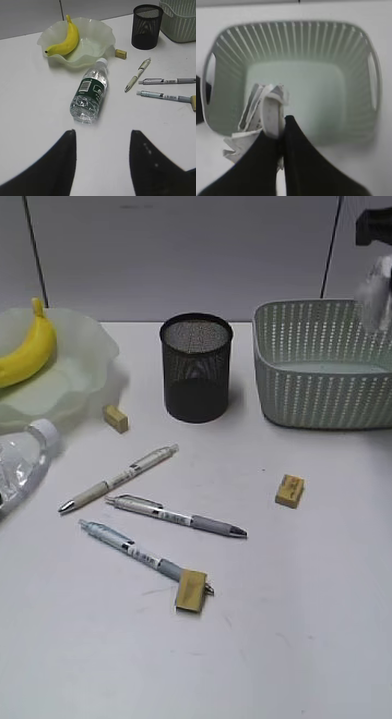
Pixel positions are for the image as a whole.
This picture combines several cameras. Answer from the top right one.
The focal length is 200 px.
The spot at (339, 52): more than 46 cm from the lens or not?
No.
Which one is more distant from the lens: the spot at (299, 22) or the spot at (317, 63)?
The spot at (317, 63).
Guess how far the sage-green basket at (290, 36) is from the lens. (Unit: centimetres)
29.1 cm.
